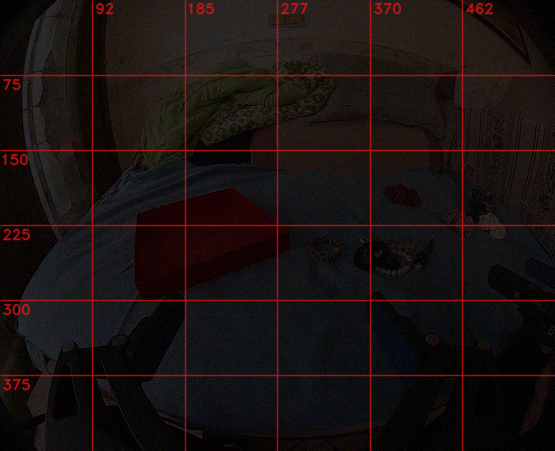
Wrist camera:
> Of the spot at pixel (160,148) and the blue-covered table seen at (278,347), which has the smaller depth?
blue-covered table seen at (278,347)
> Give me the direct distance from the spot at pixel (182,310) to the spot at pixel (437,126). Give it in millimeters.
1040
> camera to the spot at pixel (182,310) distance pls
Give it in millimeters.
102
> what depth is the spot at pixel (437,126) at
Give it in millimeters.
634
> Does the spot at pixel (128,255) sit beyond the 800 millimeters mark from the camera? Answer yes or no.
No
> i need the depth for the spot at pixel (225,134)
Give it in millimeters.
723
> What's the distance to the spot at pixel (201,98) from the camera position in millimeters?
666
